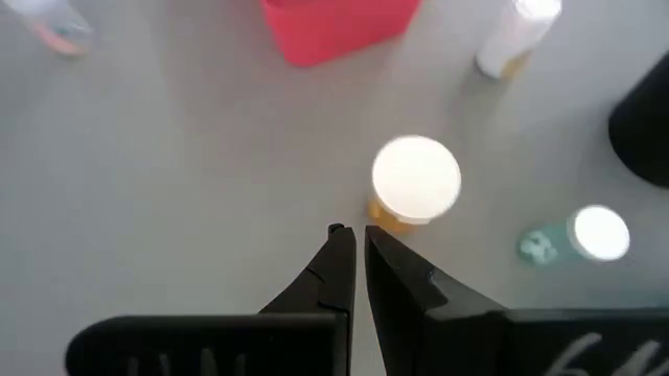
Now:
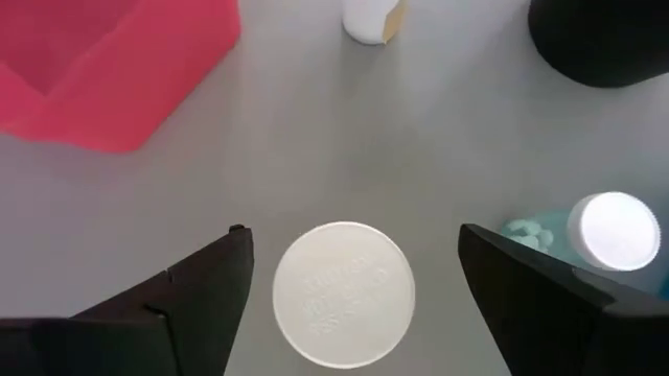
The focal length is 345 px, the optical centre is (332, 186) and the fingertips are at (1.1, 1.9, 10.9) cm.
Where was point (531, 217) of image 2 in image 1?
[542, 228]
